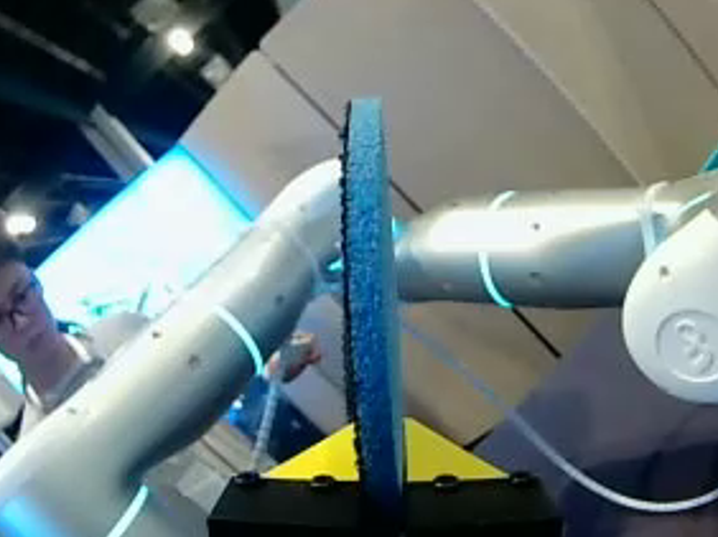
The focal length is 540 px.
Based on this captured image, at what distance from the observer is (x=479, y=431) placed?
7.336 feet

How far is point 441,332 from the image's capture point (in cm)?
206.8

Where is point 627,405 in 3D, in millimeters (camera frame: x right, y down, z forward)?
(395, 212, 710)

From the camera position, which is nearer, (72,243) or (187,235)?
(72,243)

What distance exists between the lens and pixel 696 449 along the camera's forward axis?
0.537m

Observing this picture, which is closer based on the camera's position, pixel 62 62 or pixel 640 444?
pixel 640 444

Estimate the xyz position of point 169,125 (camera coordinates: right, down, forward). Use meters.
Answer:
(-2.581, -1.881, 6.752)

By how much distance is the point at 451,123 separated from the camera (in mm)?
1839

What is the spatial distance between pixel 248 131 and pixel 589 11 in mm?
1422

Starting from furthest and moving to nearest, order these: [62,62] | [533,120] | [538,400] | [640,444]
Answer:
[62,62] → [533,120] → [538,400] → [640,444]

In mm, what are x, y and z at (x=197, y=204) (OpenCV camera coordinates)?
(-576, -220, 1841)

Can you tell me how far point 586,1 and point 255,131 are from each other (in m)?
1.406

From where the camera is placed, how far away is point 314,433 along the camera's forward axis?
90.82 inches

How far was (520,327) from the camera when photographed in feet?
6.662

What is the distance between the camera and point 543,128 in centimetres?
179.4

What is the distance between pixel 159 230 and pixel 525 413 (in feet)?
4.493

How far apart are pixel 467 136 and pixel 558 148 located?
1.116 feet

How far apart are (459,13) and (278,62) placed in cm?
68.3

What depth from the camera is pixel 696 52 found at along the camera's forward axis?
6.278ft

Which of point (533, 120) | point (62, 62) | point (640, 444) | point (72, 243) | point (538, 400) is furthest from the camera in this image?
point (62, 62)

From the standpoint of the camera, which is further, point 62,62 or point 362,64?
point 62,62

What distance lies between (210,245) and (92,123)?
5267 mm

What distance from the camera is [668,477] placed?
0.545 m
